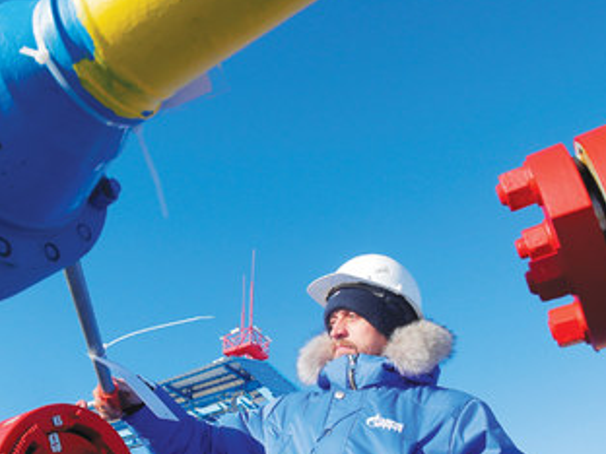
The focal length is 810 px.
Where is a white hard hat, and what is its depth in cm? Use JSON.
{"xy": [370, 276], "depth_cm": 219.2}
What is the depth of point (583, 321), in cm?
97.8
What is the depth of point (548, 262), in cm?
96.1
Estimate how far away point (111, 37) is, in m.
0.76
